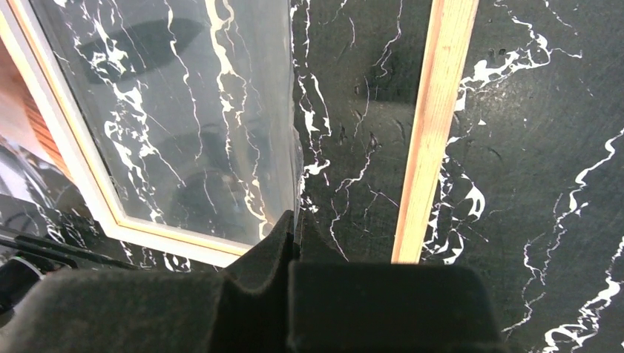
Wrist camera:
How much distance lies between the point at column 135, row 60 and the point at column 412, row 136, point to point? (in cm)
21.3 cm
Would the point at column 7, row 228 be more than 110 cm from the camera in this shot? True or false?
False
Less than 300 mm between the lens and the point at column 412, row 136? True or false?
True
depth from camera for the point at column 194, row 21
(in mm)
213 mm
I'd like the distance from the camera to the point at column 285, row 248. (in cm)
9.4 cm
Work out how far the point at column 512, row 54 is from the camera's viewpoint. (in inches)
6.6 in
